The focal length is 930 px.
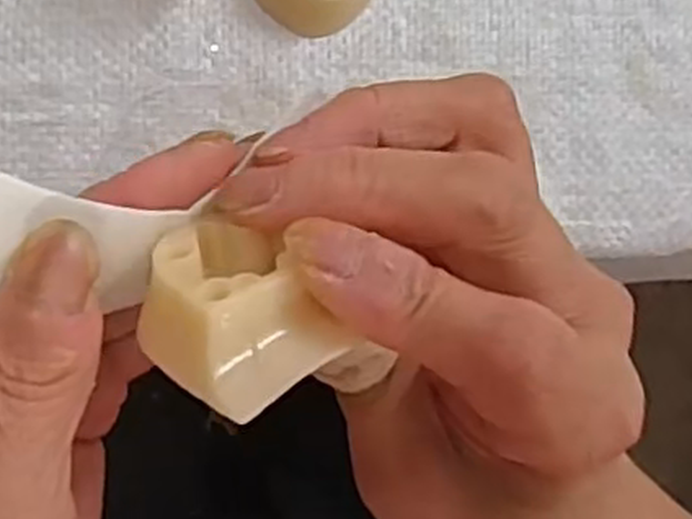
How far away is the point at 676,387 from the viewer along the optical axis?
1.166m

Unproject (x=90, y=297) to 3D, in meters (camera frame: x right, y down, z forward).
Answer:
(-0.045, 0.007, 0.160)

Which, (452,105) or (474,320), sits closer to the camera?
(474,320)

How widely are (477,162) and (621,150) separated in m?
0.157

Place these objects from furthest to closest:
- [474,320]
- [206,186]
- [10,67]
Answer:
[10,67] > [206,186] > [474,320]

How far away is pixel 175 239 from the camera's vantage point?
17.4 centimetres

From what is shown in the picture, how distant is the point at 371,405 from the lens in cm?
19.1

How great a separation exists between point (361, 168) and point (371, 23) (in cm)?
12.9

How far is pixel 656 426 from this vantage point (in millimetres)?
1208

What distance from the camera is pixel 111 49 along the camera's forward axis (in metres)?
0.261

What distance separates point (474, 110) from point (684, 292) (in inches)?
40.08

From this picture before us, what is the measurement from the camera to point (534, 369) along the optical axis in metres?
0.153

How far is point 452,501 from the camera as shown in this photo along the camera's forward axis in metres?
0.193

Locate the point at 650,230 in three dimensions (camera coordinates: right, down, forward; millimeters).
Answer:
(98, -10, 315)

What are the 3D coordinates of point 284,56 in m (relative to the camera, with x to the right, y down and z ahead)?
(-0.019, -0.062, 0.276)

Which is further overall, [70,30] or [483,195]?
[70,30]

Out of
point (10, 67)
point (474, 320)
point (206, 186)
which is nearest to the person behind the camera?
point (474, 320)

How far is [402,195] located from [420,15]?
13.9cm

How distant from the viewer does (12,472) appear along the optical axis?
0.157 meters

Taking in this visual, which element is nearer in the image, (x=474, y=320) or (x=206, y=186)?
(x=474, y=320)

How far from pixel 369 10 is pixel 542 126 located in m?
0.067

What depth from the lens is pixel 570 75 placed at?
0.996 ft
